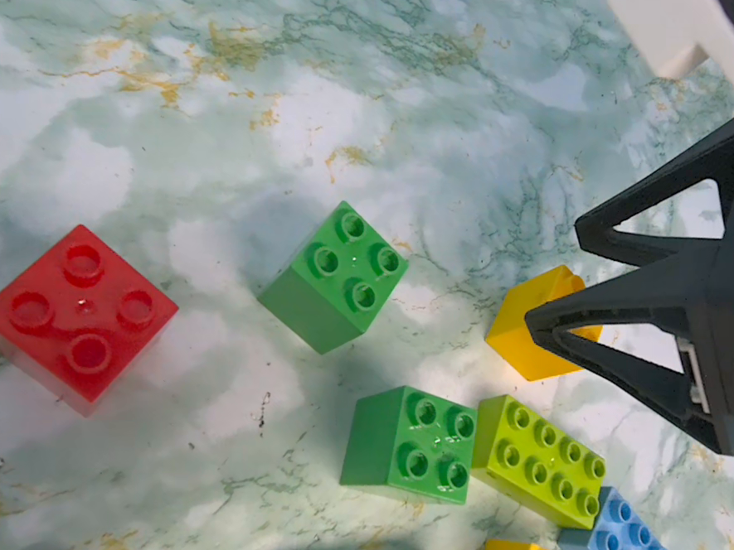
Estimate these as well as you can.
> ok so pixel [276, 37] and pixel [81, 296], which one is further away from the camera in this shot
Pixel [276, 37], it's more distant.
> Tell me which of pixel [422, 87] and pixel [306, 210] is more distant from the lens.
The farther one is pixel [422, 87].
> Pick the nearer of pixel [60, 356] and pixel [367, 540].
That would be pixel [60, 356].
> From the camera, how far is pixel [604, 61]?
Estimated at 36.1 cm.
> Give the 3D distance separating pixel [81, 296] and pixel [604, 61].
I get 33.7 cm.
